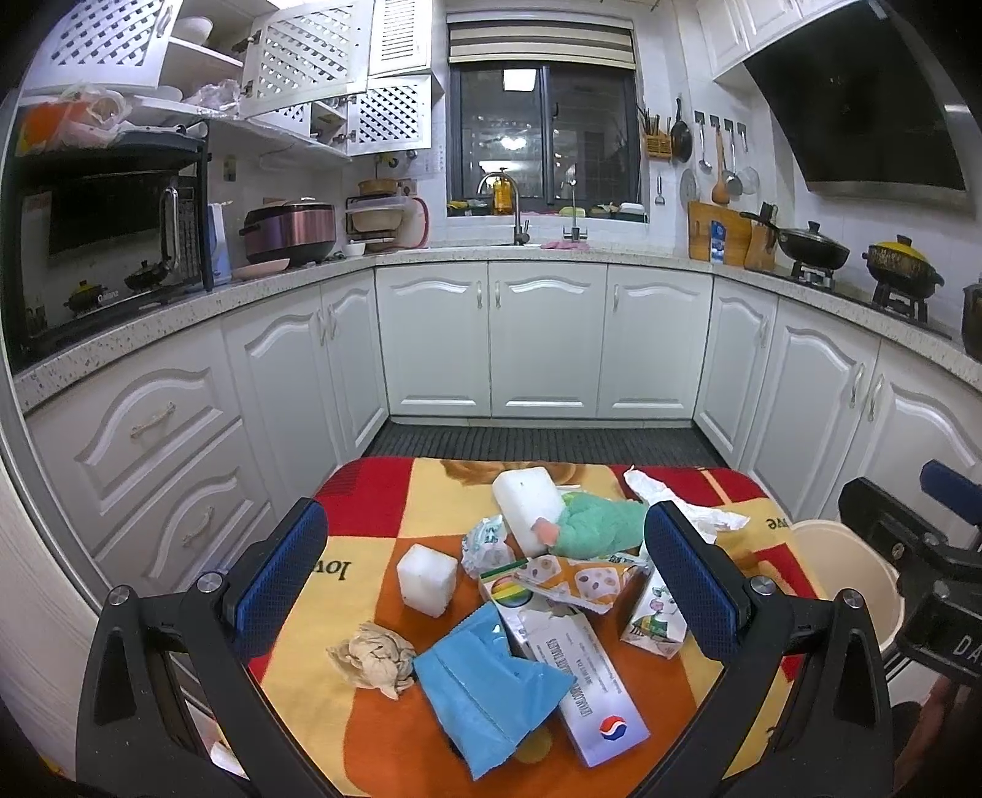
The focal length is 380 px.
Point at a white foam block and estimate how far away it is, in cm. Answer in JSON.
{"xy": [528, 507], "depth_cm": 33.1}
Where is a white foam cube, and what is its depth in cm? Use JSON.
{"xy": [426, 577], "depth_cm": 25.5}
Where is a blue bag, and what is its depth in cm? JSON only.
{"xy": [485, 682], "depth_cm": 18.7}
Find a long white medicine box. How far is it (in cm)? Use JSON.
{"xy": [589, 682], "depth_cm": 18.4}
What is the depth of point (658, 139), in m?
1.416
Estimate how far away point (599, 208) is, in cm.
171.9
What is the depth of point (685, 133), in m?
1.272
